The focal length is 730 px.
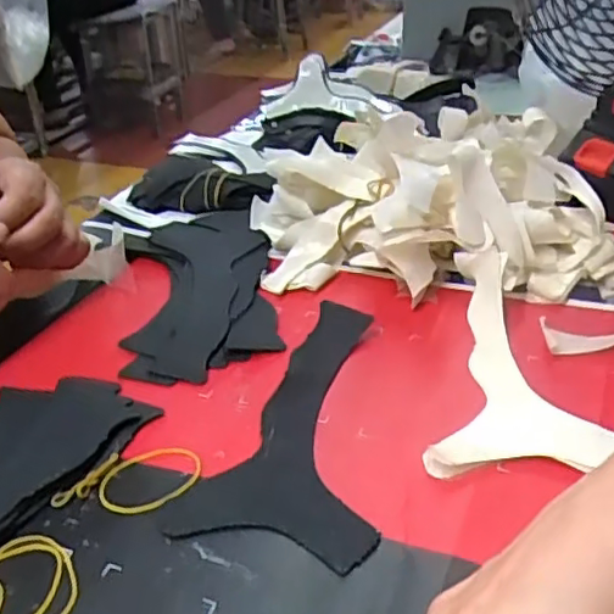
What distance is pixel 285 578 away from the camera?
0.304 metres

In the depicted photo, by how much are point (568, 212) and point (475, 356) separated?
15.3cm

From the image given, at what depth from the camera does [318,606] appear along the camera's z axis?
295mm

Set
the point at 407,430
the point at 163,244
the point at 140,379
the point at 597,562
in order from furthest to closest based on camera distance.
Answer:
the point at 163,244 → the point at 140,379 → the point at 407,430 → the point at 597,562

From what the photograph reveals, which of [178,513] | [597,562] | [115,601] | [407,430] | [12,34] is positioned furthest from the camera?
[12,34]

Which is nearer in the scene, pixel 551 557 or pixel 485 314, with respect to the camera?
pixel 551 557

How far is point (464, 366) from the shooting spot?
16.84 inches

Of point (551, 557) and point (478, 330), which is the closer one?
point (551, 557)

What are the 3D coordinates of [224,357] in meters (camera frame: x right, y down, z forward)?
(-0.049, 0.030, 0.437)

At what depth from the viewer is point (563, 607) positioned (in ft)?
0.647

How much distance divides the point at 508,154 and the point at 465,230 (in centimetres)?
9.2

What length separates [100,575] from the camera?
1.013 feet

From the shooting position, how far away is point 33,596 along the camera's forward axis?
300mm

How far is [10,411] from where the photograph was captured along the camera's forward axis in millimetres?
407

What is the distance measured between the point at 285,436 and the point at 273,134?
1.492 ft

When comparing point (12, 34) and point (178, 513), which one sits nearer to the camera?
point (178, 513)

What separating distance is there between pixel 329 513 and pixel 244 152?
0.485 metres

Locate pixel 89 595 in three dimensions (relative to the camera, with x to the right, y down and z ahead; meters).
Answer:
(-0.089, 0.118, 0.300)

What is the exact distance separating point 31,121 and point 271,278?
8.197 feet

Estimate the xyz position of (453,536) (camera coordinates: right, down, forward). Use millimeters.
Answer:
(64, 101, 322)

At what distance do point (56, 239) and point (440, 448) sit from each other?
276 mm

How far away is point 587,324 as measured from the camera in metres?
0.453

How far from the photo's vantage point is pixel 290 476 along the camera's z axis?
350mm
